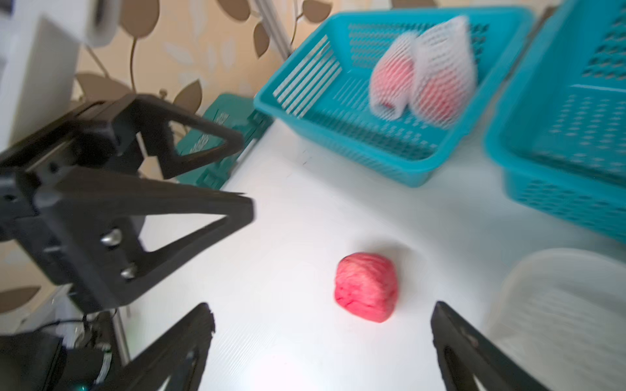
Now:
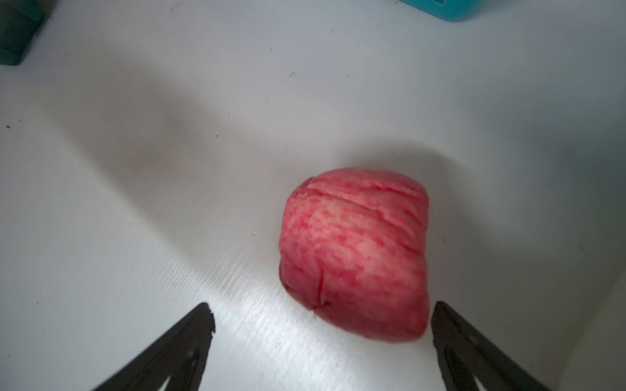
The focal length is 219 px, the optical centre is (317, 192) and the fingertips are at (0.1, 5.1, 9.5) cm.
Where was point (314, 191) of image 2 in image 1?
[347, 259]
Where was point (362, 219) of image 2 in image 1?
[362, 268]
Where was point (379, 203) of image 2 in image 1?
[368, 264]
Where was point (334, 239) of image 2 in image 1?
[354, 275]
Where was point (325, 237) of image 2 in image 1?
[351, 275]
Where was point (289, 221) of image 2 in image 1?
[339, 270]
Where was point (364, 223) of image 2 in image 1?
[362, 269]
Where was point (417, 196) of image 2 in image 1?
[383, 263]
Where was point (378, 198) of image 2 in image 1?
[368, 262]
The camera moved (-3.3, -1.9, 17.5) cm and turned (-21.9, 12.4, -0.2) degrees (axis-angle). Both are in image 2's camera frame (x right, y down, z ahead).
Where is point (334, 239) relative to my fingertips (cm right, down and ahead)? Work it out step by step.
In image 1: (354, 275)
Lens distortion: small, but non-square pixels can throw off triangulation
Depth by eye ≈ 9.4 cm
Right of the camera = (x − centre x) × depth / focal length = (334 − 317) × 9.4 / 219 = 0.7 cm
Down from the camera = (y − centre y) × depth / focal length = (239 − 192) × 9.4 / 219 = 2.0 cm
From the fingertips = (right, down, depth) − fingertips = (0.7, 2.0, 9.4) − (0.1, 5.1, 9.5) = (0.6, -3.1, -0.1) cm
Would closing now pinch that exact spot? no
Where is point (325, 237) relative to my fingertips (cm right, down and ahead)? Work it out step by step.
In image 1: (351, 275)
Lens distortion: small, but non-square pixels can throw off triangulation
Depth by eye ≈ 9.6 cm
Right of the camera = (x − centre x) × depth / focal length = (325 − 317) × 9.6 / 219 = 0.4 cm
Down from the camera = (y − centre y) × depth / focal length = (237 − 192) × 9.6 / 219 = 2.0 cm
From the fingertips = (right, down, depth) − fingertips = (0.4, 2.0, 9.6) − (0.1, 5.1, 9.5) = (0.3, -3.1, 0.1) cm
Would closing now pinch that exact spot? no
